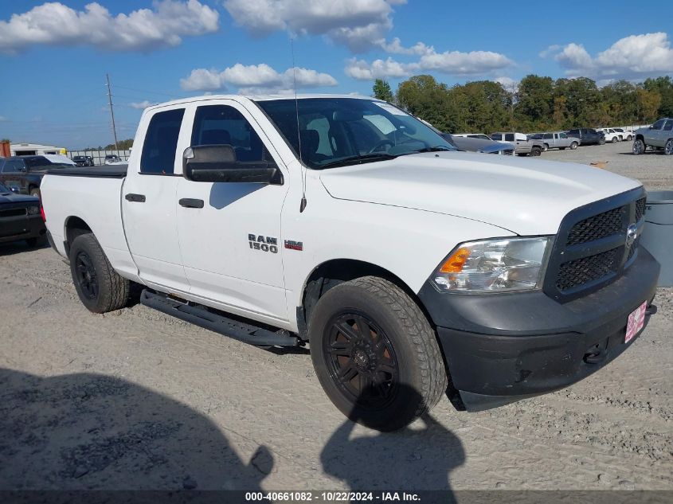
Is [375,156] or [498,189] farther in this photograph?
[375,156]

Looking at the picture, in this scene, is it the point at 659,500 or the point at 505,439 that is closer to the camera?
the point at 659,500

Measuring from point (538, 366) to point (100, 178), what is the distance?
433cm

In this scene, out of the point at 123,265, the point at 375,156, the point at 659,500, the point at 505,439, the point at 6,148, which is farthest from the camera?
the point at 6,148

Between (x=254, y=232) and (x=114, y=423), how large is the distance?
1.51 m

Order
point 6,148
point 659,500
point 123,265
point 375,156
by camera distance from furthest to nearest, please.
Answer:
point 6,148
point 123,265
point 375,156
point 659,500

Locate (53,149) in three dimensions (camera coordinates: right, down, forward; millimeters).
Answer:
(-36675, -13327, 74500)

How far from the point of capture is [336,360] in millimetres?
3527

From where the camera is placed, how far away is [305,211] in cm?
348

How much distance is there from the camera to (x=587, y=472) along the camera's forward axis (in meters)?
2.93

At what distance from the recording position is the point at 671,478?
2.83 m

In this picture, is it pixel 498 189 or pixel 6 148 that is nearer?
pixel 498 189

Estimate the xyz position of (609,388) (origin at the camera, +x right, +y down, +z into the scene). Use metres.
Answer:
(1.80, 0.90, 3.78)

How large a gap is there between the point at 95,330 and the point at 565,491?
4409 millimetres

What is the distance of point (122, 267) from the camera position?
539cm

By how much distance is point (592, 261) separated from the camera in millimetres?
3057

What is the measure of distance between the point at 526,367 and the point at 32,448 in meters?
2.85

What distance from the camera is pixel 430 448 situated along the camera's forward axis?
3.23 metres

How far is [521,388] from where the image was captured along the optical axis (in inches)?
113

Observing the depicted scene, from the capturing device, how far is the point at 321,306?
11.3 ft

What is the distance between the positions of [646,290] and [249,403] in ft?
8.40

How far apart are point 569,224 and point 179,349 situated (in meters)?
3.39

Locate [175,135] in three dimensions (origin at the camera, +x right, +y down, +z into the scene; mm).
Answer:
(-1302, -941, 4648)
